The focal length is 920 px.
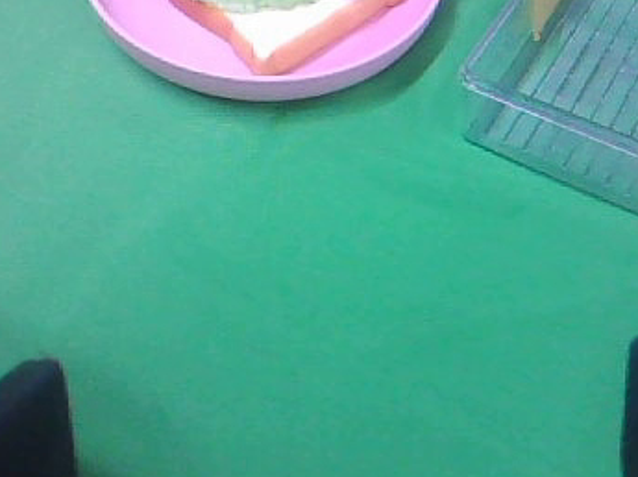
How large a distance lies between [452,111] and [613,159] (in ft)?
0.29

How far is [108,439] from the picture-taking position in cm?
37.4

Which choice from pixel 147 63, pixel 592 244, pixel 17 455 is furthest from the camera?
pixel 147 63

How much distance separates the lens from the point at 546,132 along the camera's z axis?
443mm

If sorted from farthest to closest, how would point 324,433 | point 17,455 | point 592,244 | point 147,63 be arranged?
point 147,63
point 592,244
point 324,433
point 17,455

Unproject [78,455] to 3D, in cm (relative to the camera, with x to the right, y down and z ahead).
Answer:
(-9.4, 8.5, 37.2)

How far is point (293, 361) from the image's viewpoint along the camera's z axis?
15.45 inches

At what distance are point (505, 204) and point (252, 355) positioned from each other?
0.473ft

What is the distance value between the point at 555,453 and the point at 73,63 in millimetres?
314

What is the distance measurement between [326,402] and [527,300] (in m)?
0.10

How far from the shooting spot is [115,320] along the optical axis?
1.323 ft

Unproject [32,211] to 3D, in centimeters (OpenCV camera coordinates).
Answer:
(-13.4, -1.3, 43.7)

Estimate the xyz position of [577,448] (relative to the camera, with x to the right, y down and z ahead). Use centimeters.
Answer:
(10.2, 8.3, 37.2)

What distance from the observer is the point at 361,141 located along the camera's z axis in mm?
466

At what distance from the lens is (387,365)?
39.2cm

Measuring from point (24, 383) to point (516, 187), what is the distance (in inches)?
14.50

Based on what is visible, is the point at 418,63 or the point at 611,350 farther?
the point at 418,63

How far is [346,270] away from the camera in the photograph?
0.42m

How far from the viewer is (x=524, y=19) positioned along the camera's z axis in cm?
49.5

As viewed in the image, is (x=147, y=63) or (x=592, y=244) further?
(x=147, y=63)

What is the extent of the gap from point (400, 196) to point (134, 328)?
13.9 cm

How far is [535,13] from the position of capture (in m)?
0.49

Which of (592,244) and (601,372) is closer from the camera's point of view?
(601,372)
